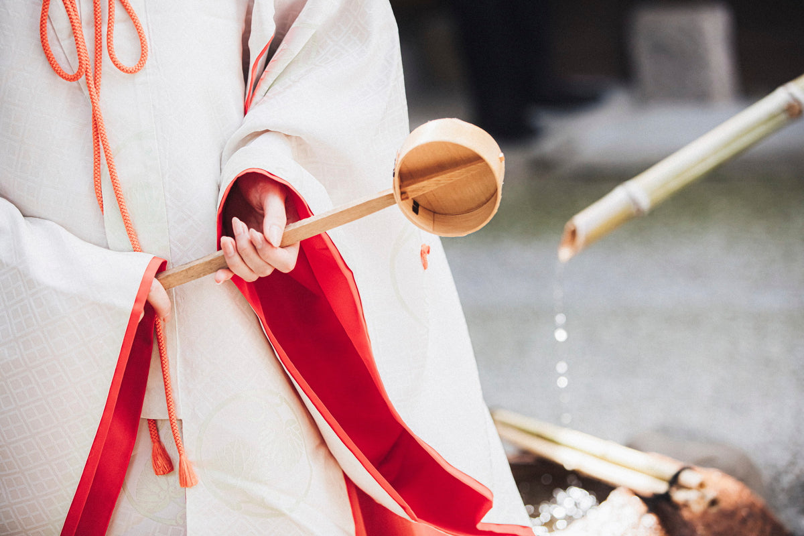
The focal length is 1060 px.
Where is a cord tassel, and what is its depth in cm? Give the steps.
Pixel: (158, 451)
Edge pixels: (149, 419), (165, 474)
Span in pixels = √((165 − 149)² + (474 − 419)²) = 57 px
Physical span ≈ 5.7 cm
Distance = focal length × physical span / span in pixels = 1060 × 5.7 / 57 = 106.0 cm
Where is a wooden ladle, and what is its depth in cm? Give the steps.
Pixel: (419, 191)
Edge pixels: (159, 281), (502, 157)
Span in pixels = √((502 − 159)² + (281 − 157)²) = 365 px
Physical span ≈ 32.7 cm
Distance = focal length × physical span / span in pixels = 1060 × 32.7 / 365 = 95.0 cm
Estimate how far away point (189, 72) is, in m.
1.04
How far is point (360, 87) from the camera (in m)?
1.12
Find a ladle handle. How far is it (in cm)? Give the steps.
Pixel: (288, 237)
Edge pixels: (161, 282), (392, 195)
Span in pixels = √((392 − 161)² + (282 − 195)²) = 247 px
Physical span ≈ 22.9 cm
Distance = focal length × physical span / span in pixels = 1060 × 22.9 / 247 = 98.3 cm
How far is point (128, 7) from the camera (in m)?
1.03
